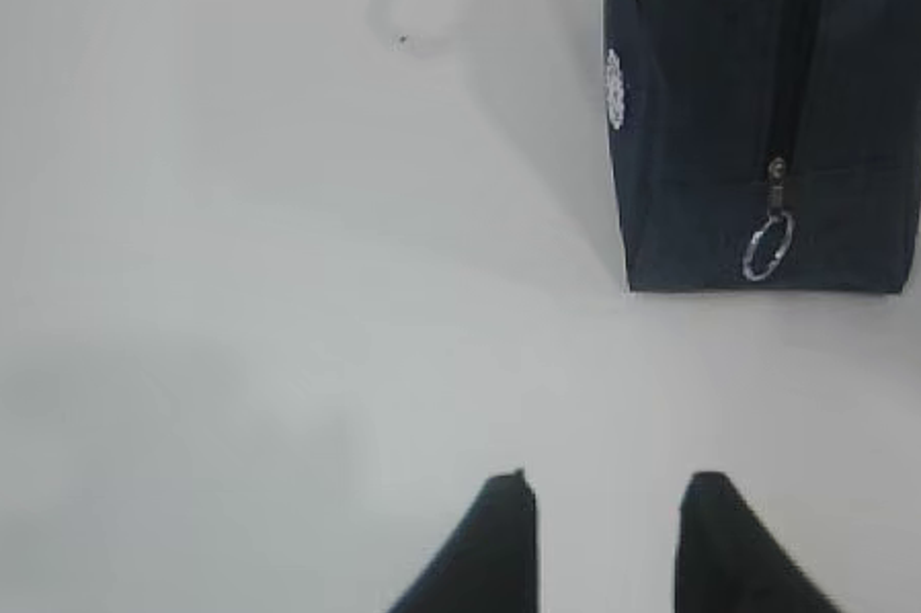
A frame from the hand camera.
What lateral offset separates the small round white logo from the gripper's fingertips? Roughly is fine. Approximately 7 millimetres to the right.
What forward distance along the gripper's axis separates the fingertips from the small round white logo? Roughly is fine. Around 373 millimetres forward.
